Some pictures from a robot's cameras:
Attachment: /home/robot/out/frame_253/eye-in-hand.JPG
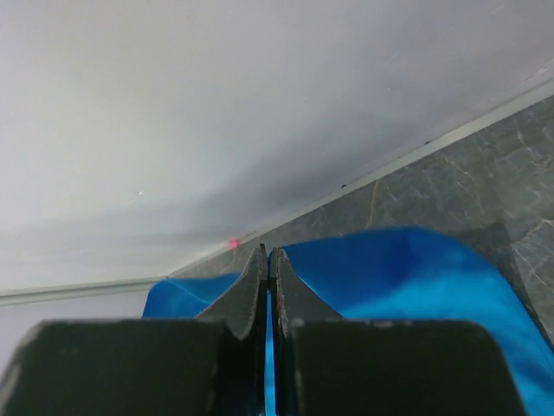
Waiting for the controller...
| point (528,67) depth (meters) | 0.216 |
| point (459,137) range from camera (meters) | 0.278 |
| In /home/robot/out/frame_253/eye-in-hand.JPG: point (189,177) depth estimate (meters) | 0.307 |
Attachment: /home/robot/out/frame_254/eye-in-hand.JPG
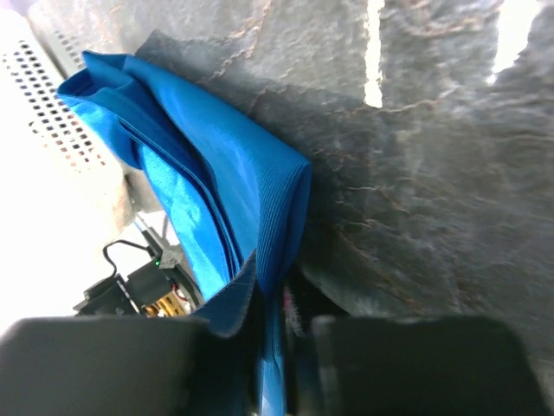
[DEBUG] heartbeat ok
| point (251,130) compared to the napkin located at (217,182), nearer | point (251,130) |
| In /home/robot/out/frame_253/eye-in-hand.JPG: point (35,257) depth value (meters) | 0.510 |
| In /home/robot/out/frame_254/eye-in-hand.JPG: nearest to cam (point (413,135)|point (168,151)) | point (413,135) |
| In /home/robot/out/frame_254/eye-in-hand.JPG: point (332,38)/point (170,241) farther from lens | point (170,241) |
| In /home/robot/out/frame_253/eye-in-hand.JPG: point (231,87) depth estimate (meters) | 0.195 |
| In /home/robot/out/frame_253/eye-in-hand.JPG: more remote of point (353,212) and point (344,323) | point (353,212) |
